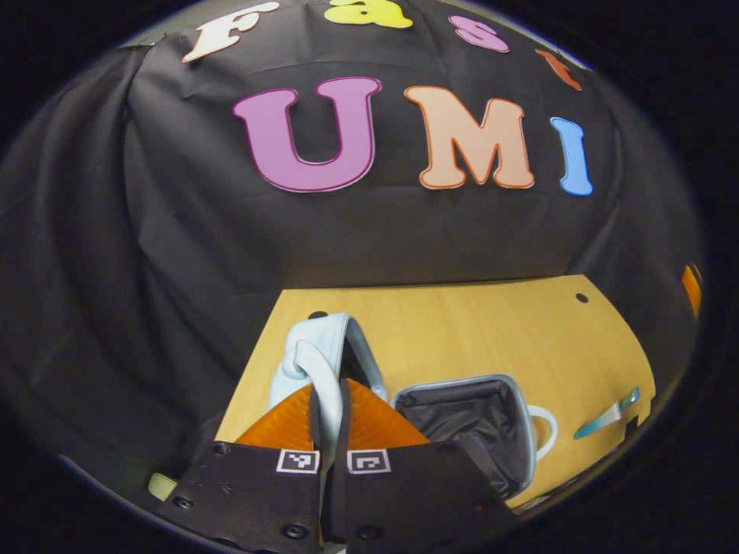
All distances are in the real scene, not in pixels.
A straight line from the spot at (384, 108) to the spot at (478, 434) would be 0.71 meters long.
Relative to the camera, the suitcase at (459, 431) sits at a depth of 0.31 meters.
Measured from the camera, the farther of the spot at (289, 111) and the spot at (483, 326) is the spot at (483, 326).
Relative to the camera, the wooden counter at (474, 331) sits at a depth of 0.54 meters.
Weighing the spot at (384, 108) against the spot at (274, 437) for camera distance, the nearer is the spot at (274, 437).
